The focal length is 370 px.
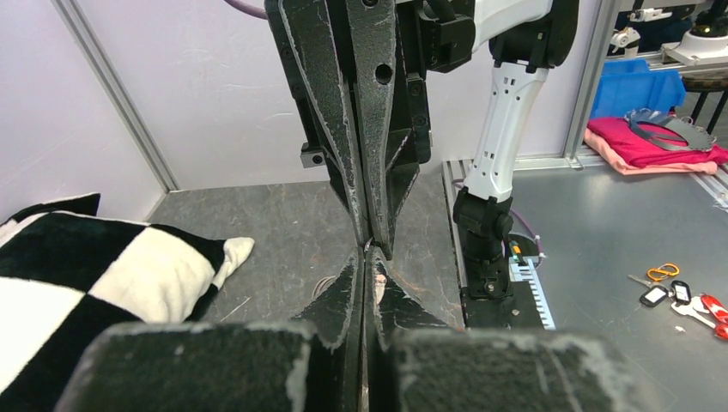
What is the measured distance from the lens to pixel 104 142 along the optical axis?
80.9 centimetres

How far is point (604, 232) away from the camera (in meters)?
0.681

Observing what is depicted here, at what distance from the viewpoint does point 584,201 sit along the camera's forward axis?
0.750 m

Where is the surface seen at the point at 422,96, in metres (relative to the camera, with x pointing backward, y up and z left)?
(-0.199, 0.060, -0.028)

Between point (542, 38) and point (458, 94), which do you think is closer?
point (542, 38)

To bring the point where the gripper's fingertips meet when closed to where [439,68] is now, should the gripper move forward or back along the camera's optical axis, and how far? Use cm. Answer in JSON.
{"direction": "forward", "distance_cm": 15.0}

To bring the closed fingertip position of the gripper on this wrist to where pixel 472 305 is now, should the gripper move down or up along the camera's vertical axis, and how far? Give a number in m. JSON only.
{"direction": "down", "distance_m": 0.140}

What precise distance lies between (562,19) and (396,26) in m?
0.371

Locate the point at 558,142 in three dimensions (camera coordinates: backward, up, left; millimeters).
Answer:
(-867, 151, -443)

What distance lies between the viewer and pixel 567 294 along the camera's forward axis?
1.934ft

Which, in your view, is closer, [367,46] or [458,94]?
[367,46]

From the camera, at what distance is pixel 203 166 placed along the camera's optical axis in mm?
961

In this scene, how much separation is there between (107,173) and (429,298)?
29.31 inches

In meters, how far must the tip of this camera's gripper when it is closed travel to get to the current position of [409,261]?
0.550

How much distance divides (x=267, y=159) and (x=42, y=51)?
1.521 ft

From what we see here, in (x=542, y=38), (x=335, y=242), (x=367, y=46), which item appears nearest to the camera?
(x=367, y=46)

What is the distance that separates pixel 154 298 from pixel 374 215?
0.522m

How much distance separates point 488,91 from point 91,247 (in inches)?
30.67

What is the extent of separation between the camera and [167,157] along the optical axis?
0.952m

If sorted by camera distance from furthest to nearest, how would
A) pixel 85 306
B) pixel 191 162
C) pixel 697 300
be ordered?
pixel 191 162 > pixel 697 300 > pixel 85 306

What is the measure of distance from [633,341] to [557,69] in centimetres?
53.2

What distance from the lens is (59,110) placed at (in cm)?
71.3

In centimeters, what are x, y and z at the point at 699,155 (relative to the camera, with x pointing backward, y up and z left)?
(-77.5, 10.9, -69.5)

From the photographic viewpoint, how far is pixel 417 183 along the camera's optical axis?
867mm

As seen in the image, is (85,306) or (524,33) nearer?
(524,33)

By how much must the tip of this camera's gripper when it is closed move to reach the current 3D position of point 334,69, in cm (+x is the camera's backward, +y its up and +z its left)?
(-1.6, 8.0, 1.4)

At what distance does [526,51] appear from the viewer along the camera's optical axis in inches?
18.00
